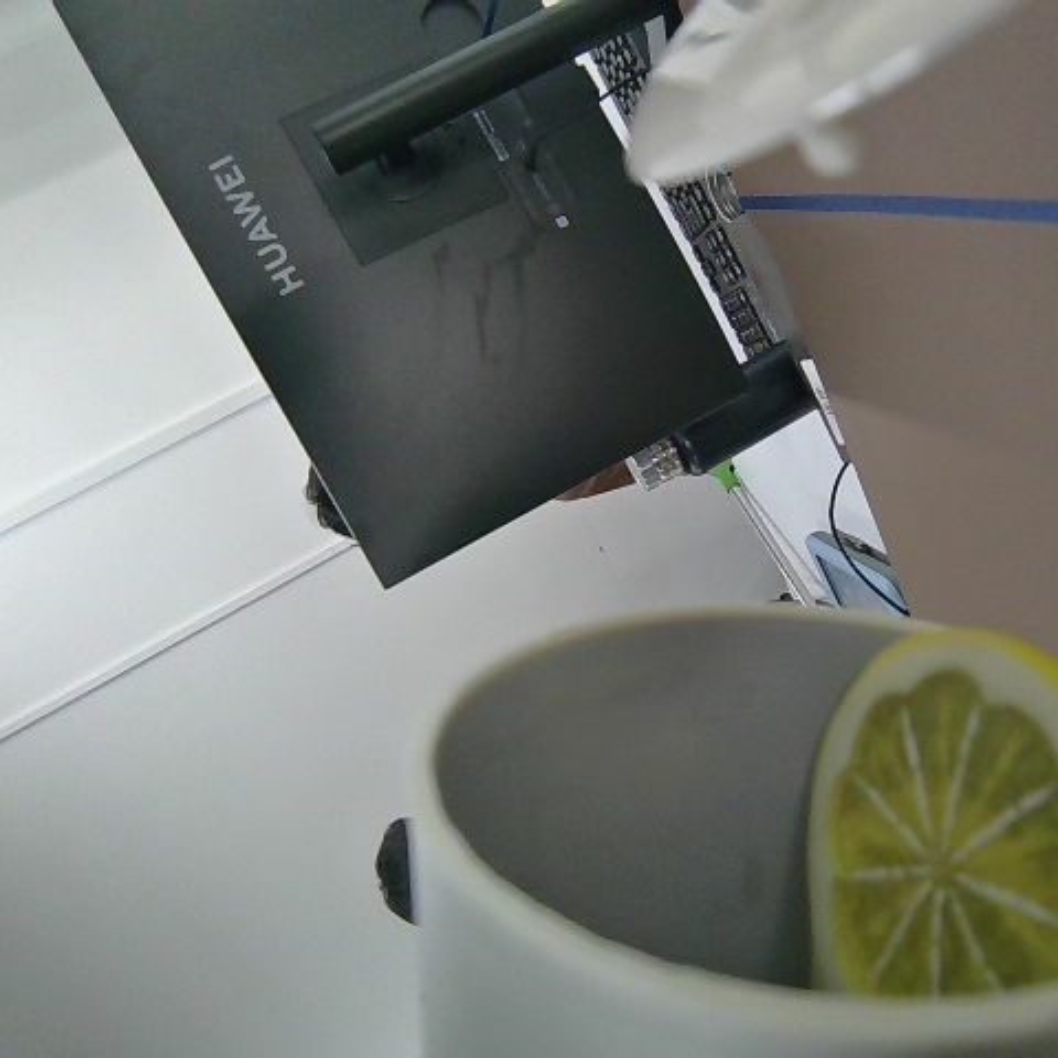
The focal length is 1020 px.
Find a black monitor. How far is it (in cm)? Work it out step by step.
Pixel: (472, 314)
Opposite edges: (218, 296), (594, 89)
Size in pixels = √((594 - 218)² + (296 - 89)²) = 429 px
True size ≈ 31.7 cm
Depth = focal length × true size / size in pixels = 1020 × 31.7 / 429 = 75.4 cm
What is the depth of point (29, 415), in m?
2.287
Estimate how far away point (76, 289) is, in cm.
225.2
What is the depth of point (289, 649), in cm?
260.6
